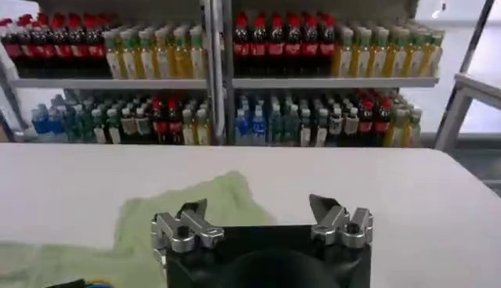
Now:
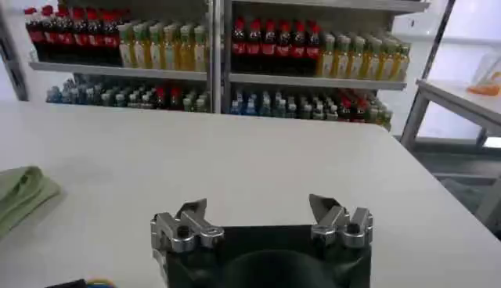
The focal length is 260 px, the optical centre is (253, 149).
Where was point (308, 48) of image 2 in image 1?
[323, 45]
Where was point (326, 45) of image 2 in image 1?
[343, 39]
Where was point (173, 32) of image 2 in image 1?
[165, 36]
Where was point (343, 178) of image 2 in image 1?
[421, 263]
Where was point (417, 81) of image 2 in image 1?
[455, 76]
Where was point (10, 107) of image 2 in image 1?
out of view
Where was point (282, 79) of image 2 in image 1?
[294, 82]
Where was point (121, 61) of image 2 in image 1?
[110, 72]
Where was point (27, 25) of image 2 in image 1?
[2, 38]
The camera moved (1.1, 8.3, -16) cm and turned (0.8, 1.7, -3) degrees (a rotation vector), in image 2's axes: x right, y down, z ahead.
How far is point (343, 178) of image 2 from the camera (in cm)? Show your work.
Same point in image 1: (421, 263)
Lens distortion: small
With the camera's turn undone = (421, 263) rotated by (-0.8, -1.7, 3) degrees = (405, 274)
Disparity in y = 274 - 178 = 96 px
Pixels from centre = 274 - 149 = 125 px
Depth = (focal length * move down - pixels from centre * move ahead) / disparity = (260 * 8.3 - 125 * (-16)) / 96 = (2158 - (-2000)) / 96 = 4158 / 96 = 43.3 cm
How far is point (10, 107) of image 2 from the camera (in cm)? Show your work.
Same point in image 1: out of view, so can't triangulate
Estimated depth: about 59.8 cm
